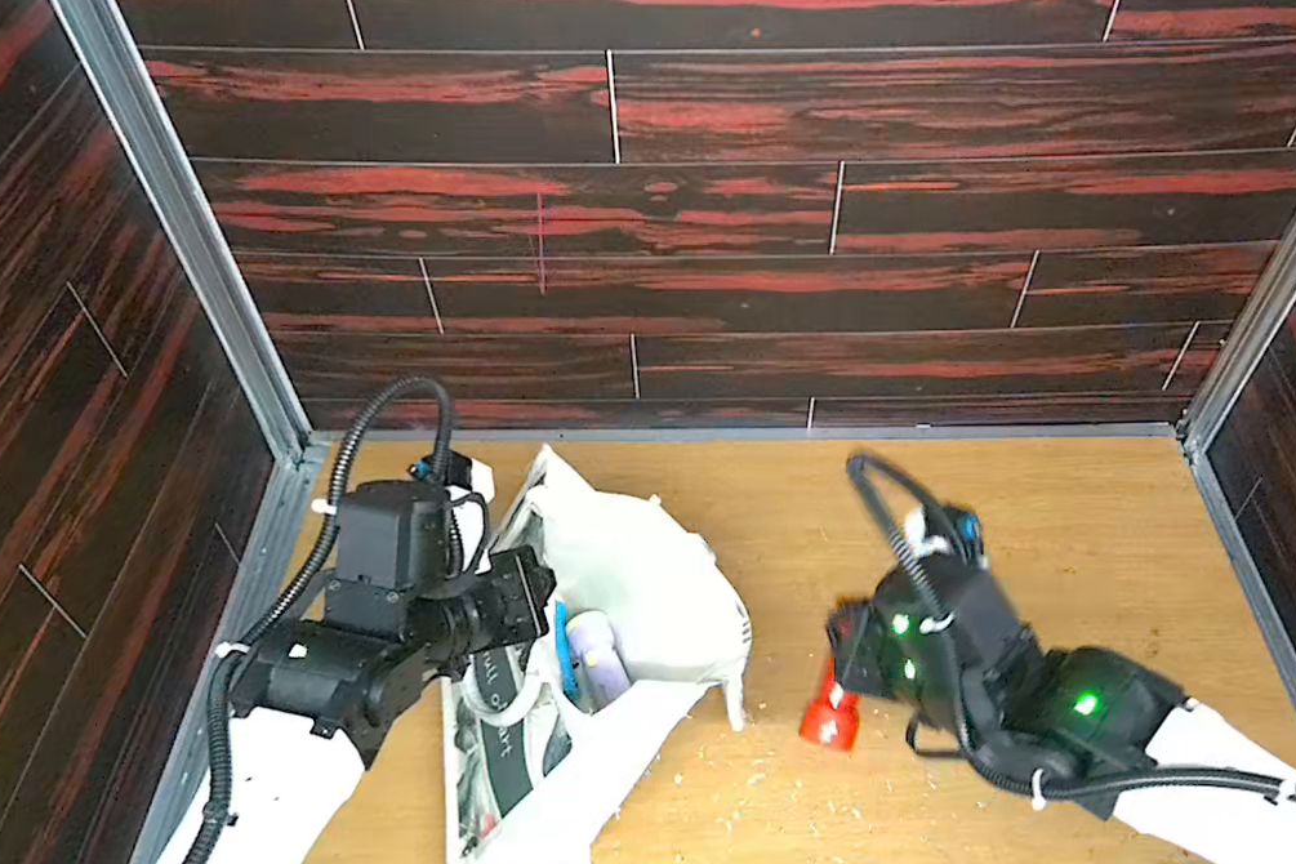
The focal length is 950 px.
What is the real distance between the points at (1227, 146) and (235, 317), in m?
1.07
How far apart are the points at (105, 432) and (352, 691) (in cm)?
54.7
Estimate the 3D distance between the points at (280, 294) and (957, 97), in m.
0.76
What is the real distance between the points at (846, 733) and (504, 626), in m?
0.28
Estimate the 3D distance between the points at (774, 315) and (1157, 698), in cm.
69.8
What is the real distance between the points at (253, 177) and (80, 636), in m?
0.49
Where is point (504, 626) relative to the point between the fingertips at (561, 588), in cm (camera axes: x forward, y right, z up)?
-10.5, -2.4, -1.9
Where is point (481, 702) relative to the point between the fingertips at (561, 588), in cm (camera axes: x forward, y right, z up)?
5.5, -7.7, -10.2
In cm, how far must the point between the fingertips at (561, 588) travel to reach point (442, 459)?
16.4
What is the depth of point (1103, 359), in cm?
116.4
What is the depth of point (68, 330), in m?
0.83
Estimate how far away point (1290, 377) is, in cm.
107.4
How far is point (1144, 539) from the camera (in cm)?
113.4
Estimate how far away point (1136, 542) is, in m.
1.13
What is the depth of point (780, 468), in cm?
120.1
